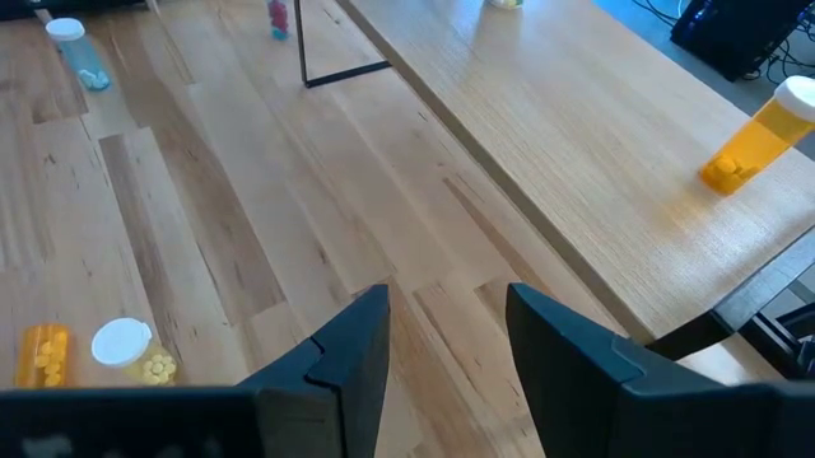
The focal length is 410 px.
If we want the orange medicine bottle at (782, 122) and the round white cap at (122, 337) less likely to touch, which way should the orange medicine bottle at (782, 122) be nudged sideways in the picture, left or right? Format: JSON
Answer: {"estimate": "right"}
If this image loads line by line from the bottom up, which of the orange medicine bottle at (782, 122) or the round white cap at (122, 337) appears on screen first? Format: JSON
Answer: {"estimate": "the round white cap"}
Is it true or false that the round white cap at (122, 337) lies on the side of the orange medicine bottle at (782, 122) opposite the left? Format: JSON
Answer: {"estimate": "false"}
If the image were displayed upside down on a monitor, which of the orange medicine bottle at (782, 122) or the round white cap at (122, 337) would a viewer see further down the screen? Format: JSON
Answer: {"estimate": "the orange medicine bottle"}
